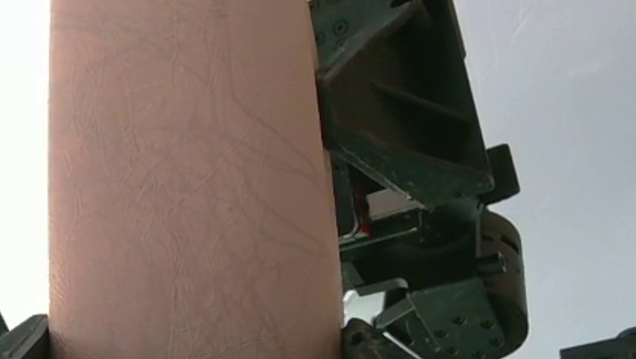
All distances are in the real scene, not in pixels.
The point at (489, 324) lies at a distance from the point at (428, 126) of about 6.4 inches.
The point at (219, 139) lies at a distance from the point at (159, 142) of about 0.4 inches.
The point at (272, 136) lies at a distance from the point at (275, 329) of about 1.4 inches.
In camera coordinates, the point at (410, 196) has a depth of 8.2 inches.
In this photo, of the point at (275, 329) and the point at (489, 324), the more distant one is the point at (489, 324).
